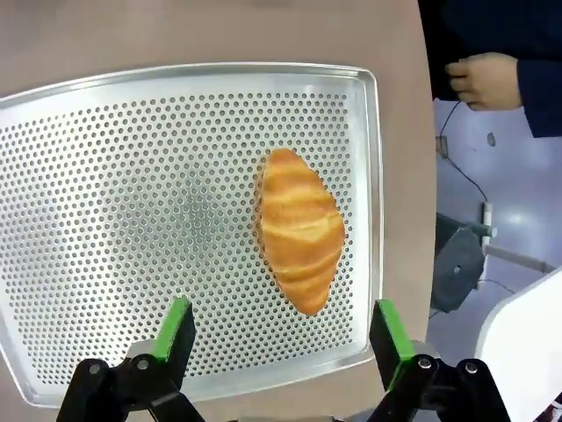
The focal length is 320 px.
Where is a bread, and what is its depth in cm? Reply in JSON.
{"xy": [303, 232], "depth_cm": 23.7}
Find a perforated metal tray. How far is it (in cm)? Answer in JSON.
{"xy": [129, 169], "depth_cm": 23.8}
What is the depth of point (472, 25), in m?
0.35
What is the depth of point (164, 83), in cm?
23.5
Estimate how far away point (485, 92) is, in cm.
37.2
